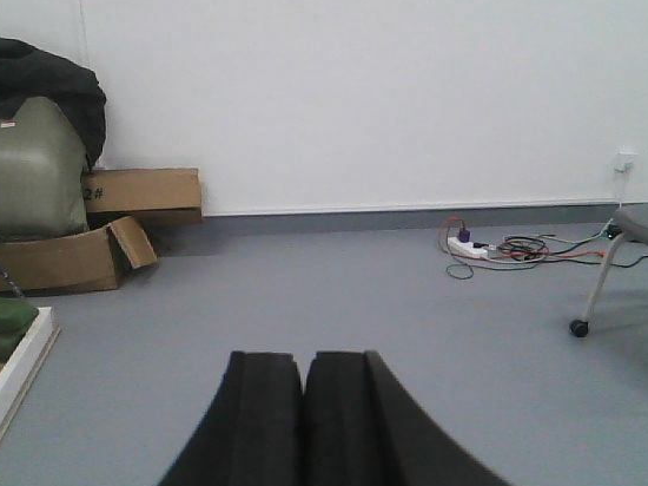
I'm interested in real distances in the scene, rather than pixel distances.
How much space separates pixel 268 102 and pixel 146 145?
0.58m

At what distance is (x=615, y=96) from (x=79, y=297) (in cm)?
250.2

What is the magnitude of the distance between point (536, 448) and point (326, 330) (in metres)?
0.74

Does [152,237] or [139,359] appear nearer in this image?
[139,359]

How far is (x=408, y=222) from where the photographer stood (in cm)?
286.9

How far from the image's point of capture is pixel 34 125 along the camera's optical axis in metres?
2.12

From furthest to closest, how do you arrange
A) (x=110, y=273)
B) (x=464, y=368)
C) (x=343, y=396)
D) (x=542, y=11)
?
(x=542, y=11) → (x=110, y=273) → (x=464, y=368) → (x=343, y=396)

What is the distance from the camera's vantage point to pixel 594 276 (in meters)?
2.39

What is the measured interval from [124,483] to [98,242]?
1055mm

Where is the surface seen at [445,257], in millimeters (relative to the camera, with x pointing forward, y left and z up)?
(2548, -527, -64)

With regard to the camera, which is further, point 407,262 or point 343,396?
point 407,262

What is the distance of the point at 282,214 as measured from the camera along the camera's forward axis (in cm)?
276.4

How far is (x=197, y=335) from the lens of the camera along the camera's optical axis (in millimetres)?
1905

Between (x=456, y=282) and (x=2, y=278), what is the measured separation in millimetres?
1706

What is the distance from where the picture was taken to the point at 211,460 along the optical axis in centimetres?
9.1

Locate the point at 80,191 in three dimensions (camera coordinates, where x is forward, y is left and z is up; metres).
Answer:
(2.177, 0.917, 0.194)

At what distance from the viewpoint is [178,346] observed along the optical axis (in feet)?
6.04

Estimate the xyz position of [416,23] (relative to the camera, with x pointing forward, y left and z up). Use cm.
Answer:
(252.4, -39.6, 94.5)

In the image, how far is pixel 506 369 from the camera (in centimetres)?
175.9

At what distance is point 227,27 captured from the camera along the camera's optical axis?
2440mm

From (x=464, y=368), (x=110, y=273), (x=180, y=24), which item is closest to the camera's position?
(x=464, y=368)

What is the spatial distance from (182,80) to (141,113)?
0.23m
